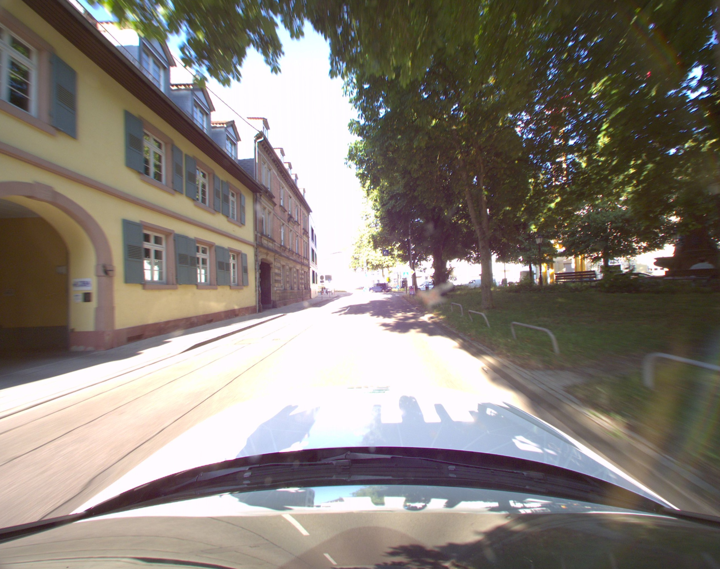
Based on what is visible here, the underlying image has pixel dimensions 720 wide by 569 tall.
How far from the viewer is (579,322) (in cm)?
700

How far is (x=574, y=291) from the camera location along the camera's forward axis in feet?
37.0

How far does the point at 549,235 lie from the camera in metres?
30.4

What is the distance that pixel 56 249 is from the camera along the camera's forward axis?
8202 mm

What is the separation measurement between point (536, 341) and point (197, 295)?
12099 millimetres

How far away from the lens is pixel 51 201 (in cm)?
627

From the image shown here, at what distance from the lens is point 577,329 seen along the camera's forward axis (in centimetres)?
628

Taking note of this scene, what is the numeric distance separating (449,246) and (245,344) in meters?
18.5

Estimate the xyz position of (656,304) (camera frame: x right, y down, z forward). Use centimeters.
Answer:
(818, 59, 755)

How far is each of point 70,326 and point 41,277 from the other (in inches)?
67.8

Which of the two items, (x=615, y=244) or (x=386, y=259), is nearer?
(x=615, y=244)

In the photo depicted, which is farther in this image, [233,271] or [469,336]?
[233,271]

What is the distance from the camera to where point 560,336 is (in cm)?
578

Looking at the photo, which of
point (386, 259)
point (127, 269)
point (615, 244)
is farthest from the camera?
point (386, 259)

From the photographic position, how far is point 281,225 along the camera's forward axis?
22932 mm

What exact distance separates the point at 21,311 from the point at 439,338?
12.5 metres

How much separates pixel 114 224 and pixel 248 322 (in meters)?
6.04

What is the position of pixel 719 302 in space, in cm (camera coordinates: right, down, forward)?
(892, 50, 677)

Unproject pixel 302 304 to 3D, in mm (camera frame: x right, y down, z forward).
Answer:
(-5624, 1922, 24038)

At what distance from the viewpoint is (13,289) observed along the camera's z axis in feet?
26.9

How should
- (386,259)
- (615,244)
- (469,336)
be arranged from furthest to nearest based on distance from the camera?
(386,259) → (615,244) → (469,336)

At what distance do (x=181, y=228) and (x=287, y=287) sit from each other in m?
14.0

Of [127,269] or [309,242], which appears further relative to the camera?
[309,242]
